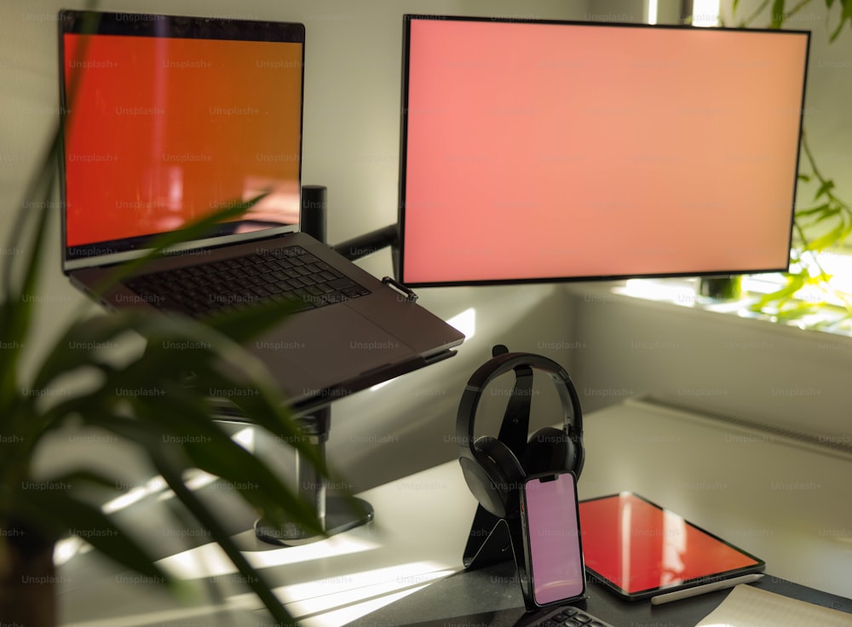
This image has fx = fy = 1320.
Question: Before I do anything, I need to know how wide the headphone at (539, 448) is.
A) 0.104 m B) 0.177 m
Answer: B) 0.177 m

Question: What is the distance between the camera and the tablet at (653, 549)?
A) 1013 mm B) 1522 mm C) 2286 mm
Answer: B) 1522 mm

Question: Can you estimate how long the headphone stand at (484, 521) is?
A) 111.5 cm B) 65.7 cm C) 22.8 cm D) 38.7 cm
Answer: C) 22.8 cm

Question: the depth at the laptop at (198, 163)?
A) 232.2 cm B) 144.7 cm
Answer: B) 144.7 cm

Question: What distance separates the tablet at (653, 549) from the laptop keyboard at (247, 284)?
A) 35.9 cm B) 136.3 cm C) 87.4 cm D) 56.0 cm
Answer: D) 56.0 cm

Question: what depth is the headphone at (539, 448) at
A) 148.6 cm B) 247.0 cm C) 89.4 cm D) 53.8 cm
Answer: A) 148.6 cm

